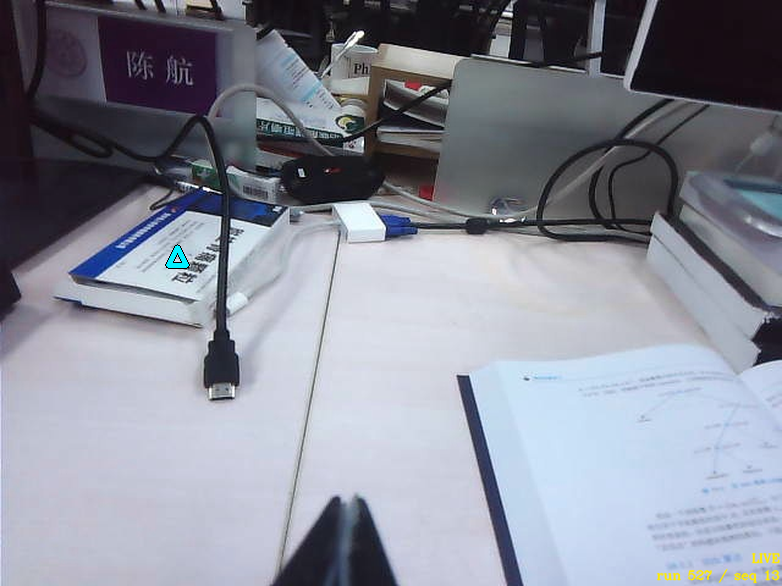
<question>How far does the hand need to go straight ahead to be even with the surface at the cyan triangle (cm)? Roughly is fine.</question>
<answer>roughly 32 centimetres</answer>
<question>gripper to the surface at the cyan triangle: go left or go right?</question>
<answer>left</answer>
